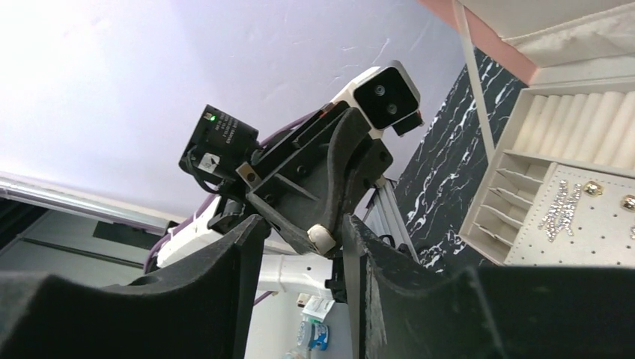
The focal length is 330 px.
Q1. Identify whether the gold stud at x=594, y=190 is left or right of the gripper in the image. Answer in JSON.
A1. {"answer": "right"}

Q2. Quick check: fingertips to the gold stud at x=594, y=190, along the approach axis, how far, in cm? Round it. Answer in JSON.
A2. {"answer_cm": 6}

